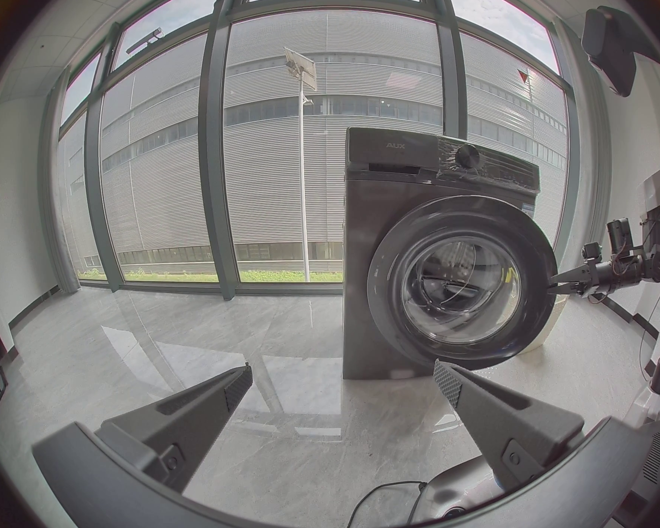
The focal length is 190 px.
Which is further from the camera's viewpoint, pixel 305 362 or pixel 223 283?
pixel 223 283

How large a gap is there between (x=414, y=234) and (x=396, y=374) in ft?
1.774

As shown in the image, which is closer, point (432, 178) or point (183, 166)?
point (432, 178)

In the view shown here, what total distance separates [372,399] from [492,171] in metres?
0.811

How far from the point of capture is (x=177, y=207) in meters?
1.172

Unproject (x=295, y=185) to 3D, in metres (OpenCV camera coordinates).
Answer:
(-0.210, -0.476, 1.130)

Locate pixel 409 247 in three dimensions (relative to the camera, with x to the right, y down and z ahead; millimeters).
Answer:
(203, -42, 471)

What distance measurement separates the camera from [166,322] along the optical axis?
39.29 inches

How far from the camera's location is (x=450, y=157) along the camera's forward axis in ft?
1.221

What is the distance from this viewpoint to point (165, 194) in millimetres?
1134

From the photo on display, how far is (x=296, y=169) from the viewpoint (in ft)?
3.584

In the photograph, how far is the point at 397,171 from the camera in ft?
1.312

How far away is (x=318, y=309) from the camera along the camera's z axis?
116.2 centimetres

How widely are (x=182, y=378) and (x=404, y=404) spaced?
0.919 meters

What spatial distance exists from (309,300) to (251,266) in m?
0.485

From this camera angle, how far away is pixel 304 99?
3.047 feet

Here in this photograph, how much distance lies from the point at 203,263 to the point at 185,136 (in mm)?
916

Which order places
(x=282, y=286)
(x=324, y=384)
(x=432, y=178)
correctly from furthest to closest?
(x=282, y=286) → (x=324, y=384) → (x=432, y=178)

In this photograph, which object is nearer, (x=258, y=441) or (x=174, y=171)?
(x=258, y=441)

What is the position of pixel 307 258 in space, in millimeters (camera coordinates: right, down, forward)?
(-149, -40, 1307)

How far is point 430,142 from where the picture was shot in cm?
37.0

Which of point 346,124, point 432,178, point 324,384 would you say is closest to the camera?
point 432,178

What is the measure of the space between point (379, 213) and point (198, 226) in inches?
51.86
